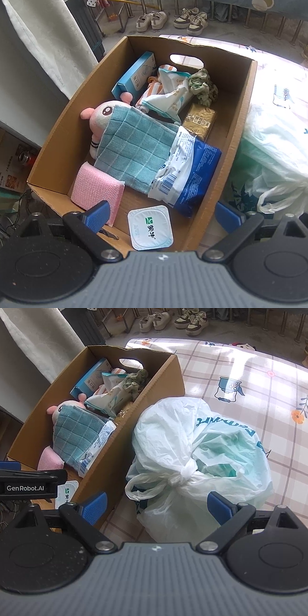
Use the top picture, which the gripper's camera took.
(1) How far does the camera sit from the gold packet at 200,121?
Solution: ~13.5 in
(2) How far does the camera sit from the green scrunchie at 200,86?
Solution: ~13.1 in
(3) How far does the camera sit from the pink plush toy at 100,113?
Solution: ~12.9 in
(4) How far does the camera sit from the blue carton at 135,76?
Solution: ~14.6 in
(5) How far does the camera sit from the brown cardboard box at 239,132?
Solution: ~8.9 in
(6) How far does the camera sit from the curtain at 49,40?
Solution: ~20.5 in
